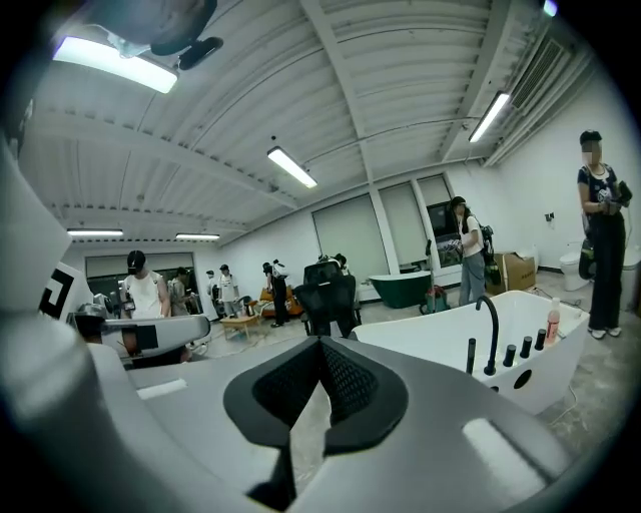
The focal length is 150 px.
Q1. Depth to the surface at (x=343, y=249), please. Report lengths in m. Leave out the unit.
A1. 3.53

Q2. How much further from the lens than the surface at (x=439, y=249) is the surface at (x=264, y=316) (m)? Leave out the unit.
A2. 0.82

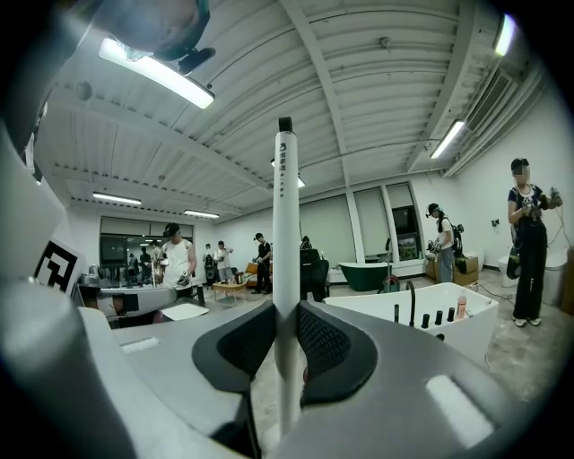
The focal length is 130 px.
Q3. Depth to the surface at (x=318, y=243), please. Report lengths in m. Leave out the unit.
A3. 3.80

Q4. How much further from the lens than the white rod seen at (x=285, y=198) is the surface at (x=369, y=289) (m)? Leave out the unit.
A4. 2.44

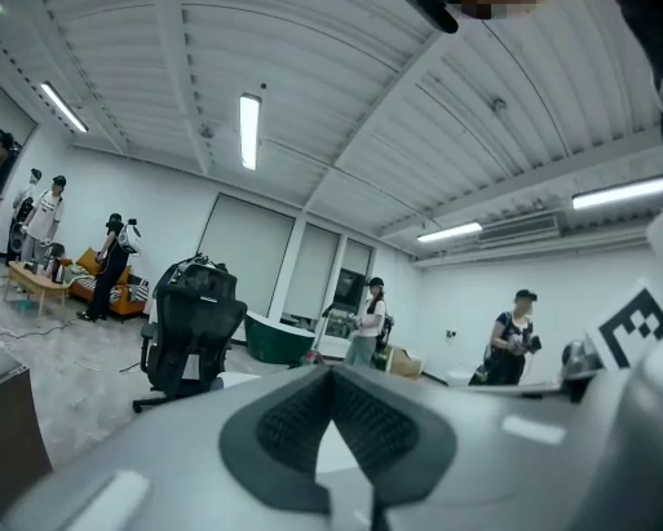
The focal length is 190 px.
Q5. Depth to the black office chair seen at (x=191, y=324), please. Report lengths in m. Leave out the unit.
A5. 0.90

